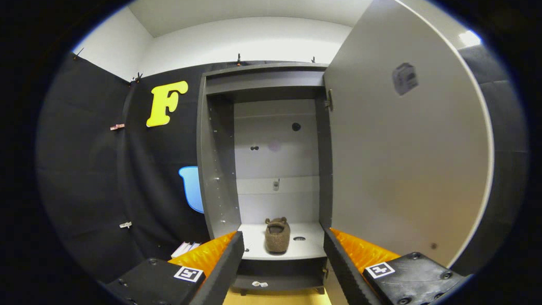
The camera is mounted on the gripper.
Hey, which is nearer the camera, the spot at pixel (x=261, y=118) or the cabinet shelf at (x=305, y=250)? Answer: the cabinet shelf at (x=305, y=250)
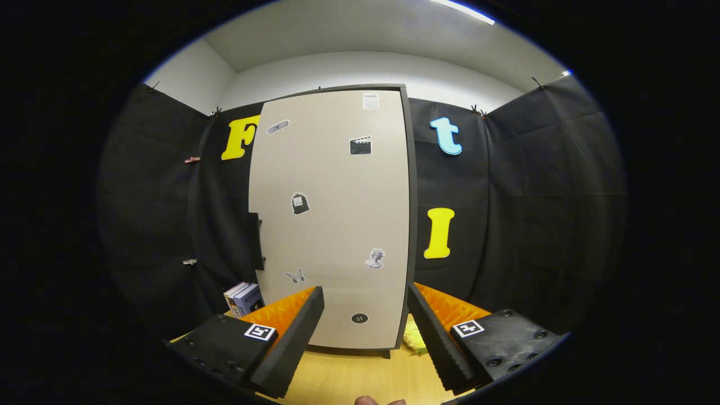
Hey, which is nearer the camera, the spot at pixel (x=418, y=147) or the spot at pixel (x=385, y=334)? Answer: the spot at pixel (x=385, y=334)
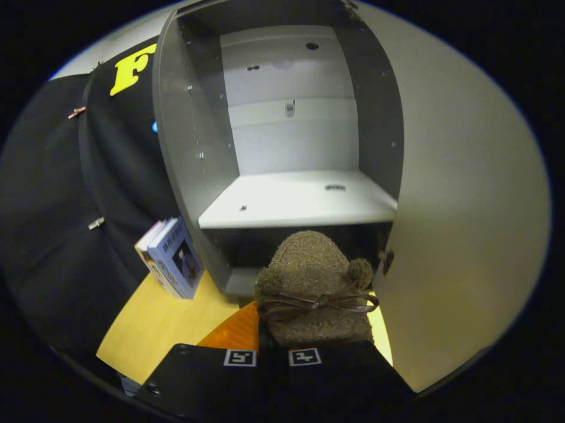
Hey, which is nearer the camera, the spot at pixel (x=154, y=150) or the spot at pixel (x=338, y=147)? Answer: the spot at pixel (x=338, y=147)
